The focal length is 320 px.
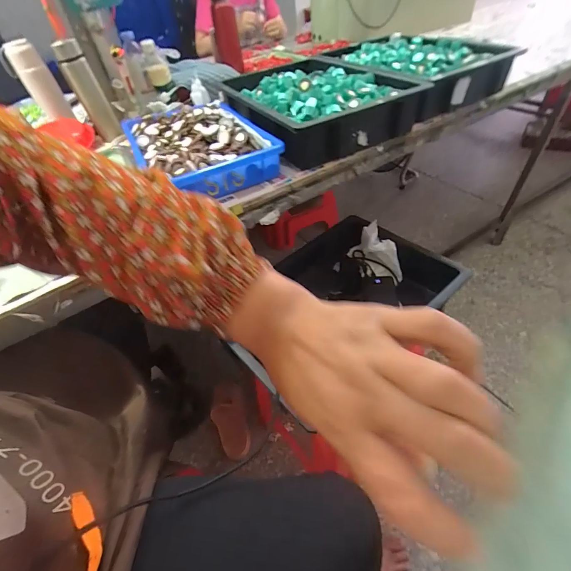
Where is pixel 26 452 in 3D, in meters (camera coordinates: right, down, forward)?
(-0.250, 0.161, 0.309)

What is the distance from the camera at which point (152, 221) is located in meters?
0.209

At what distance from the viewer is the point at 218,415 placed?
1.037 m

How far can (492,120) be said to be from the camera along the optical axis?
7.420ft

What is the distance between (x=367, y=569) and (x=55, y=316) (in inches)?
21.74

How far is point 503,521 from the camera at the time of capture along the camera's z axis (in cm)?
17.0

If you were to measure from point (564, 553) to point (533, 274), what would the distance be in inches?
63.38

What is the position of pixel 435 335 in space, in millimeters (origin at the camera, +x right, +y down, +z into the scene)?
(73, 24, 156)

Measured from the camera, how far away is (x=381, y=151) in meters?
0.715

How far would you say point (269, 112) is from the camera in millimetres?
616

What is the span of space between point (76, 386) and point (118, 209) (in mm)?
432

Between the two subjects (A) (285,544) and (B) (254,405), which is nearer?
(A) (285,544)

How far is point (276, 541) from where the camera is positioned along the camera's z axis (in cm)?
38.8

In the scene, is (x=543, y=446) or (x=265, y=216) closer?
(x=543, y=446)

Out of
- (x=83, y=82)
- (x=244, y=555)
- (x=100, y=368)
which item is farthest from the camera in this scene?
(x=83, y=82)

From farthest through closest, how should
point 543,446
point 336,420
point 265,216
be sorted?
point 265,216
point 543,446
point 336,420

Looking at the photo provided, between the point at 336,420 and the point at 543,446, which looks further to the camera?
the point at 543,446

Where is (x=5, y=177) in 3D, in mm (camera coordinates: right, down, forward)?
(-175, -68, 199)

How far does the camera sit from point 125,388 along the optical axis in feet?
1.734

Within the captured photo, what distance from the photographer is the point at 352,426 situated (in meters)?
0.153

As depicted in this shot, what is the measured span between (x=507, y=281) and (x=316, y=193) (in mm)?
1206

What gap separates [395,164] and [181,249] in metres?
2.176

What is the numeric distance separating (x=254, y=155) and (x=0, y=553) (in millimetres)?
550
